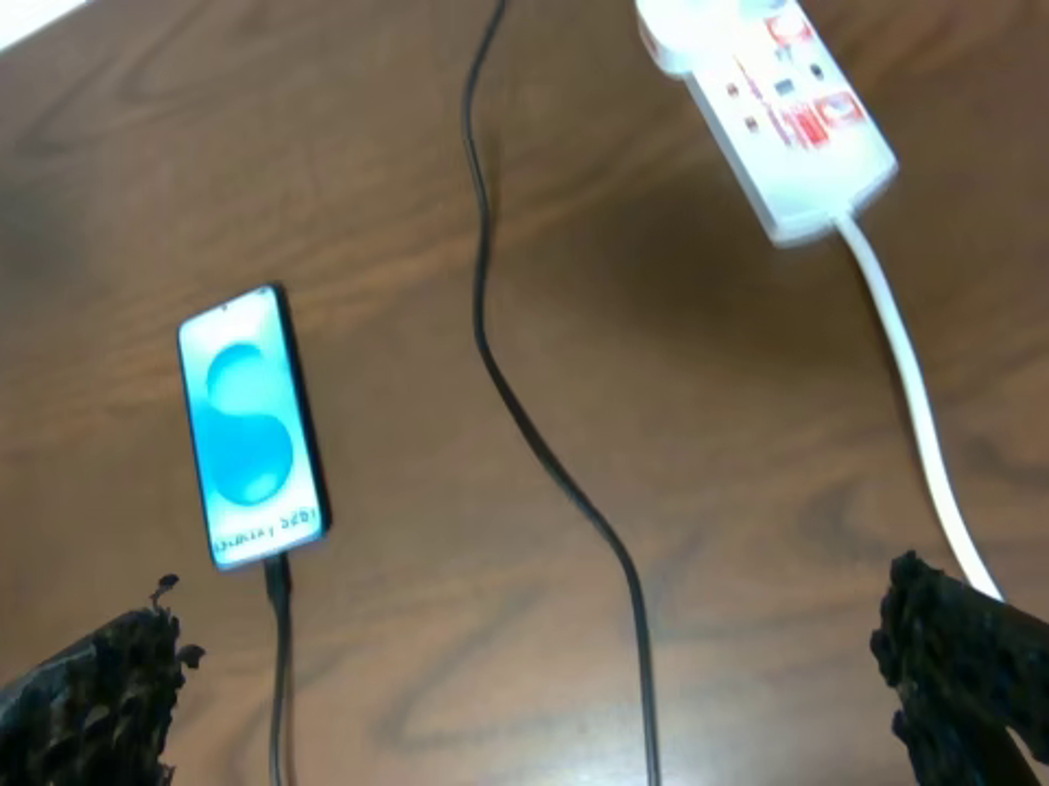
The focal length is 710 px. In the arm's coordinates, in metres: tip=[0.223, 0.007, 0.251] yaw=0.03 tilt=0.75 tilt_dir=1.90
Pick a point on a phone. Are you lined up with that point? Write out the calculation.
Phone: at (245, 391)
Spot straight below the gripper: (643, 610)
Error right in the picture ~ -0.222 m
Error up in the picture ~ 0.120 m
Picture right, in the arm's axes = (cos(yaw), sin(yaw)) = (cos(0.03), sin(0.03)) = (1.000, 0.030)
Picture up, in the arm's axes = (-sin(yaw), cos(yaw)) = (-0.030, 1.000)
Move = error right * picture right + error up * picture up = -0.222 * (1.000, 0.030) + 0.120 * (-0.030, 1.000) = (-0.226, 0.113) m
New position = tip + move = (0.223, 0.007) + (-0.226, 0.113) = (-0.003, 0.120) m
Length of the move = sqrt((-0.226)**2 + 0.113**2) = 0.253 m
Lined up (within 0.02 m)? 0.253 >= 0.02, so no
